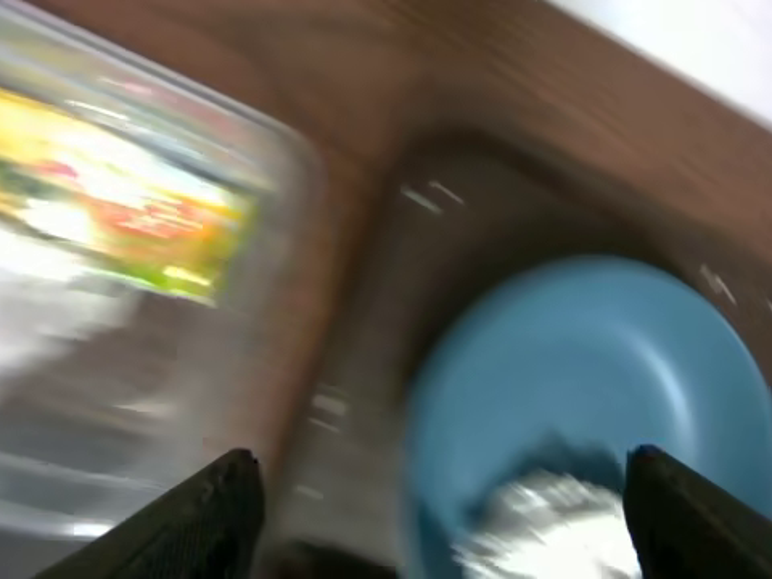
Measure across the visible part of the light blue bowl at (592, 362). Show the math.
Physical size ≈ 18.5 cm
Opposite edges: (408, 436), (760, 374)
Apparent size = √((760 - 408)² + (436 - 374)²) = 357 px
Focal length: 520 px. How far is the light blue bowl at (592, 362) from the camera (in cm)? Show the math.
Distance = focal length × physical size / apparent size = 520 × 18.5 / 357 = 26.9 cm
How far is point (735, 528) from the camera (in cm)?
6.3
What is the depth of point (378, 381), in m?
0.261
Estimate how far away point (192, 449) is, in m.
0.235
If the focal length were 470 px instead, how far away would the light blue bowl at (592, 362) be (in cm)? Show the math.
Distance = focal length × physical size / apparent size = 470 × 18.5 / 357 = 24.4 cm
